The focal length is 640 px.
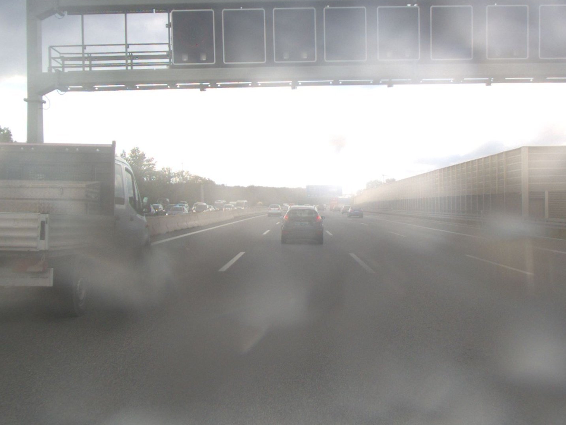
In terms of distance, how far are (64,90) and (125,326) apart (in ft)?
54.3

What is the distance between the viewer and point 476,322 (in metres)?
8.38

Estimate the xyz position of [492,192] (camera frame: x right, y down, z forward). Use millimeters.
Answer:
(17333, -1579, 52259)

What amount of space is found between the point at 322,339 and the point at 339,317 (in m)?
1.49

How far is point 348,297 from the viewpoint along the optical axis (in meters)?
10.6

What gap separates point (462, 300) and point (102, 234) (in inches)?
225

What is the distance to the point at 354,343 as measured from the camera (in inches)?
278

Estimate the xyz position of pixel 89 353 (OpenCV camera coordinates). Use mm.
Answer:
(-1951, 1357, 6580)

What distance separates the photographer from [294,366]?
602cm

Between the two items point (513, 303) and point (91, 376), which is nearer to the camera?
point (91, 376)

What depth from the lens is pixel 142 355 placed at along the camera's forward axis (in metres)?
6.53

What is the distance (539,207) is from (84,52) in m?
33.8

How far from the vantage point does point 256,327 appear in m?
7.94

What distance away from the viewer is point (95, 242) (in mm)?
9161

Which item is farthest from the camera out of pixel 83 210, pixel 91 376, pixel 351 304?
pixel 351 304

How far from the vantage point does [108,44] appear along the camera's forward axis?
22.6 m

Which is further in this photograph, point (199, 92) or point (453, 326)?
point (199, 92)

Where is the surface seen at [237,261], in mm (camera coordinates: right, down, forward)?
(-1217, 1230, 17076)

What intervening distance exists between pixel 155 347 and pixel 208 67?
54.9 feet

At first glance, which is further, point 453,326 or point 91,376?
point 453,326

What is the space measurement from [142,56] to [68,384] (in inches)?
730

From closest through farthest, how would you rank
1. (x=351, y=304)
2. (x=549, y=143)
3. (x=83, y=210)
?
(x=83, y=210), (x=351, y=304), (x=549, y=143)

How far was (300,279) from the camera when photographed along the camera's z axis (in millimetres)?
13071
